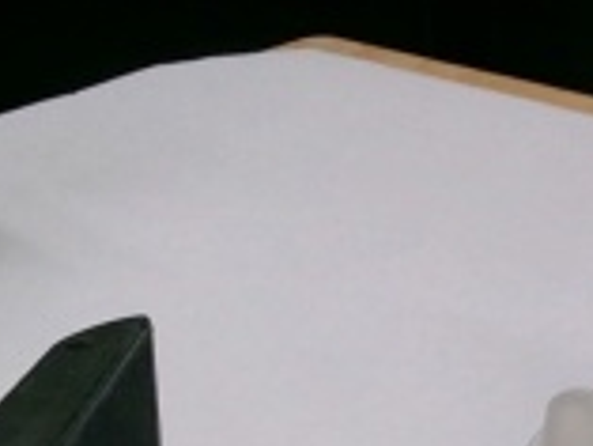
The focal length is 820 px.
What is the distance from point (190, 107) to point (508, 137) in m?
0.23

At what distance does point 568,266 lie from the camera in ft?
1.18

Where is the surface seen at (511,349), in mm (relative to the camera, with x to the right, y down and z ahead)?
(84, 49, 311)

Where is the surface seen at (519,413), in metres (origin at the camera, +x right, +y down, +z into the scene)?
(0.078, 0.067, 0.278)

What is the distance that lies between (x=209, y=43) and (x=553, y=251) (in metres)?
1.20

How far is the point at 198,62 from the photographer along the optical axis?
2.245 feet

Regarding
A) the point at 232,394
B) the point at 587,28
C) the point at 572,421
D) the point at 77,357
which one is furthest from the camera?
the point at 587,28

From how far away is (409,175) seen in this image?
462 mm

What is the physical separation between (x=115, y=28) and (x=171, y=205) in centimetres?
98.1

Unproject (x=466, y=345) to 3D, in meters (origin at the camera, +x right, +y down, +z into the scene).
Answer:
(0.067, 0.048, 0.317)

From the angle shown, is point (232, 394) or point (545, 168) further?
point (545, 168)

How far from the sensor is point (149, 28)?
140.7cm

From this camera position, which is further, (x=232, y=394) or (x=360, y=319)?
(x=360, y=319)

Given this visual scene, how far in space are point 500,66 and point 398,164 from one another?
4.792 feet

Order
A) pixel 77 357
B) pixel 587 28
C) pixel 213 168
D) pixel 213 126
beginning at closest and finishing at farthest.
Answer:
pixel 77 357 → pixel 213 168 → pixel 213 126 → pixel 587 28

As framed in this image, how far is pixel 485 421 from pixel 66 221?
0.27 meters

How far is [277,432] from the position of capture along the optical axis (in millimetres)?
285

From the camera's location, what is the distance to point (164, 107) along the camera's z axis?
600 mm

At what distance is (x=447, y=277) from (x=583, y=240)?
7.2 centimetres

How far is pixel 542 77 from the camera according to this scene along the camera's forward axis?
5.965 ft

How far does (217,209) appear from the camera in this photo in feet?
1.47

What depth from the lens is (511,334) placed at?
321 mm
